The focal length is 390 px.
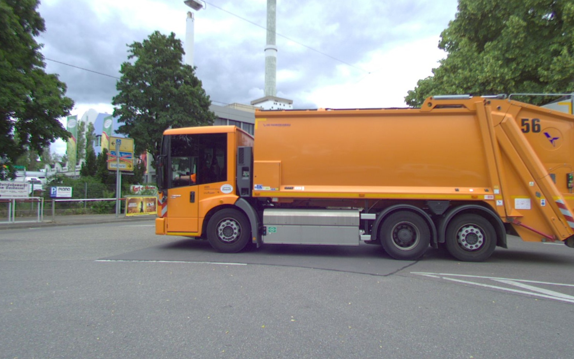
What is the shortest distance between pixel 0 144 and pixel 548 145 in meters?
21.6

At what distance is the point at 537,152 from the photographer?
25.4 ft

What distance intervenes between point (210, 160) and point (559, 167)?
8.33 metres

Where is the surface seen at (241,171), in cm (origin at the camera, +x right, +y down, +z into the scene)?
(-104, -17, 883)

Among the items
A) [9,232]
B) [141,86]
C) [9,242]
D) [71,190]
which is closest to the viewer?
[9,242]

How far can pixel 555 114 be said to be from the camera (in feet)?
25.7

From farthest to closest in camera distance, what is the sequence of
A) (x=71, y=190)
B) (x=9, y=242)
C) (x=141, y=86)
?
(x=141, y=86) → (x=71, y=190) → (x=9, y=242)

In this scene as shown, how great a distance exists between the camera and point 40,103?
58.4 feet

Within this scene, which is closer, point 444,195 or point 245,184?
point 444,195

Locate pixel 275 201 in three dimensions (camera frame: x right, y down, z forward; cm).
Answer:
(-28, 53, 947)

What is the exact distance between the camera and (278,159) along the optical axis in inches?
413

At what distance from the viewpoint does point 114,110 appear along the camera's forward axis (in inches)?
924

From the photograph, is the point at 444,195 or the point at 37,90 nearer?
the point at 444,195

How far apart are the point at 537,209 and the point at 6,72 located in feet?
66.6

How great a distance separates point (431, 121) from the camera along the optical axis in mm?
8164

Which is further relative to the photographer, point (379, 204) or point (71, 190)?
point (71, 190)

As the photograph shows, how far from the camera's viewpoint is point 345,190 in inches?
340

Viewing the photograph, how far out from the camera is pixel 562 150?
306 inches

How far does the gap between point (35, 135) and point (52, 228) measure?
31.0 ft

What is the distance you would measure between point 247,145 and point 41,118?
47.4ft

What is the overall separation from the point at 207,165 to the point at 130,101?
631 inches

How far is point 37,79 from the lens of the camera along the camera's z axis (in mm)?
18357

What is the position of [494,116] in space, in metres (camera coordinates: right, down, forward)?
(4.28, -1.26, 8.01)
